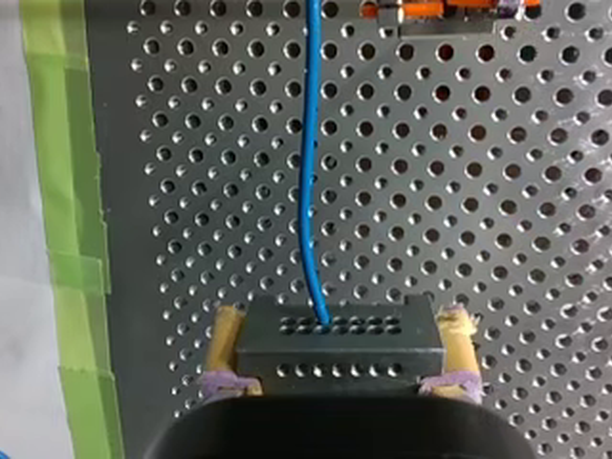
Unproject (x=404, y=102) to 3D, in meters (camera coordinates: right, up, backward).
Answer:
(0.052, 0.067, -0.303)

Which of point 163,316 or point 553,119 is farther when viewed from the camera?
point 163,316

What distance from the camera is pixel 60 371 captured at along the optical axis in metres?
0.43

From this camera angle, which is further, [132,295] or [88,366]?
[88,366]

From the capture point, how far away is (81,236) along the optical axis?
379mm

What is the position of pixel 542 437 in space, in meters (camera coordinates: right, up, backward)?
(0.149, -0.131, -0.355)

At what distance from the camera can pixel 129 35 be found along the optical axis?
1.067 ft

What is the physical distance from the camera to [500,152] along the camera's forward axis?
30.4 cm

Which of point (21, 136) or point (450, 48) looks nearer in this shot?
point (450, 48)

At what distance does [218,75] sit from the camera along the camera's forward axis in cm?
32.1

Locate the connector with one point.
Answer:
[335, 356]

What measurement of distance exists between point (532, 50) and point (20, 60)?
285 millimetres

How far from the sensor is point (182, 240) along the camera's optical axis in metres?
0.36

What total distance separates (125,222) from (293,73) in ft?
0.47

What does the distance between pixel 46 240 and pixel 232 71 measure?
0.17m

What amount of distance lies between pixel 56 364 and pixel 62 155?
0.16 m

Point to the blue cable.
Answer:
(310, 173)

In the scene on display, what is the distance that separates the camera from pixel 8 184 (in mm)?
381

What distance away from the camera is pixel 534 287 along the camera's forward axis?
0.32 m
